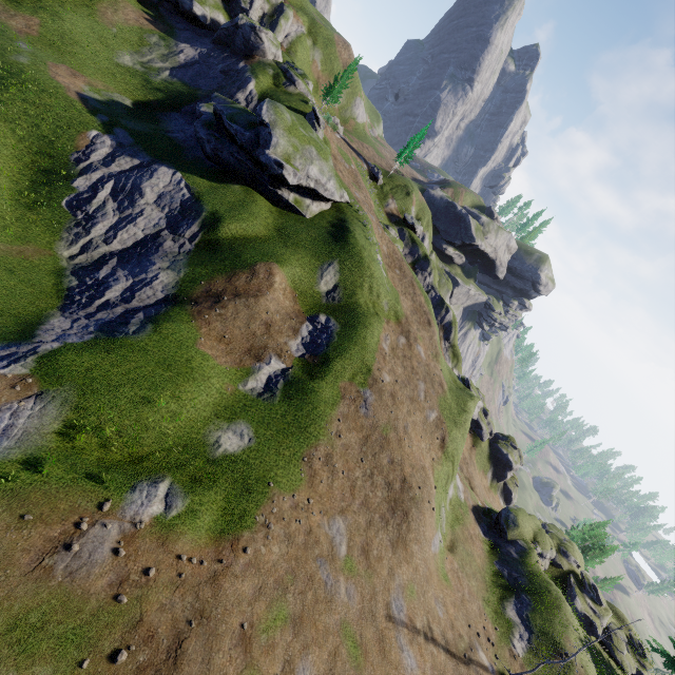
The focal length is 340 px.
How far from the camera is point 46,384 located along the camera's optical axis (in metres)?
16.0

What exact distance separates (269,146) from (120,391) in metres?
24.4

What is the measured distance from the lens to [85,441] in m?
15.5

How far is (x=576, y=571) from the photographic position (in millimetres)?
37750

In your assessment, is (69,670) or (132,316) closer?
(69,670)

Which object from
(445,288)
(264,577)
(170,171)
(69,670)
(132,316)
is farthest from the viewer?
(445,288)

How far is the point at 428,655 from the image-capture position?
58.9 ft

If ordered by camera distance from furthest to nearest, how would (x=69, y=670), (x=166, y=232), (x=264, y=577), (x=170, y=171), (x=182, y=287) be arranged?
1. (x=170, y=171)
2. (x=166, y=232)
3. (x=182, y=287)
4. (x=264, y=577)
5. (x=69, y=670)

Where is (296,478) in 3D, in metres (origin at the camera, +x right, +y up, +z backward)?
(-2.35, -8.15, -19.53)

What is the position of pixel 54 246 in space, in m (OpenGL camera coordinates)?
(-21.15, 6.81, -25.20)

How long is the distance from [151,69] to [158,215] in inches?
1010

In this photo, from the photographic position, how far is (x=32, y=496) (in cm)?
1237

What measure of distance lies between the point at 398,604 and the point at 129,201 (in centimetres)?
3494

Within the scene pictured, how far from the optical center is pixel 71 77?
31.9m

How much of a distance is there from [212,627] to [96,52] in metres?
52.7

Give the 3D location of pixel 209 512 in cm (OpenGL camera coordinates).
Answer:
(-588, -801, -1548)

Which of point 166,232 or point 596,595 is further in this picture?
point 596,595

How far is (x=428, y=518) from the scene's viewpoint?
23547 mm

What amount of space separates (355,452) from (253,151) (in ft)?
94.0

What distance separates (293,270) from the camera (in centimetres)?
3070

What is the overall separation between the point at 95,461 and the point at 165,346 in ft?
24.1

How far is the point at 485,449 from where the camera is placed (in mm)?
49250
